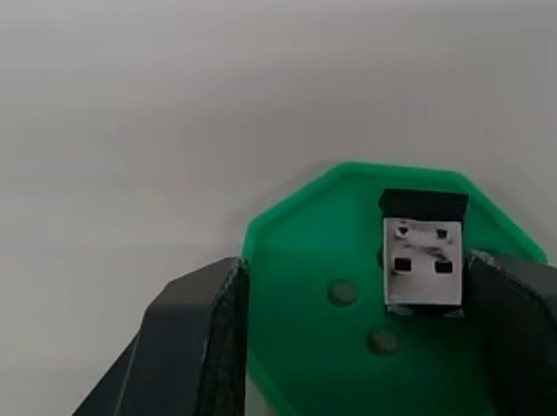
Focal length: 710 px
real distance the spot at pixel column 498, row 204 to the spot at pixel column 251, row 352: 5 centimetres
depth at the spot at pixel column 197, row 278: 9 centimetres
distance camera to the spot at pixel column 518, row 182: 13 centimetres
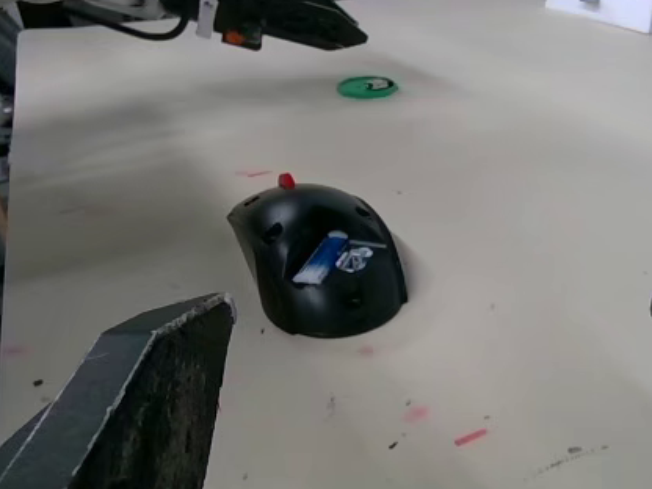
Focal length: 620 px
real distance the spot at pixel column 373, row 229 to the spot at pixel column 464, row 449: 10 centimetres
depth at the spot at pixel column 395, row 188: 35 centimetres
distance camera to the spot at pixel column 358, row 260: 24 centimetres
